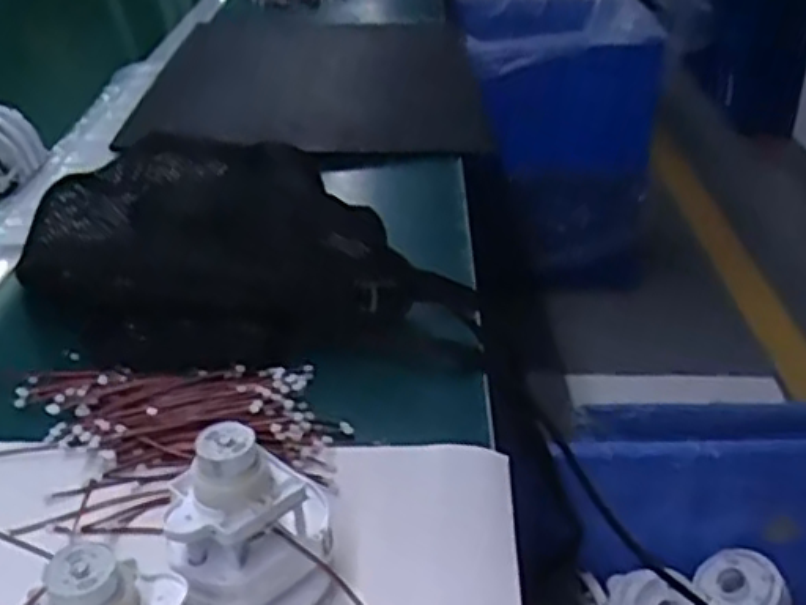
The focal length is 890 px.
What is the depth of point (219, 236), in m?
0.509
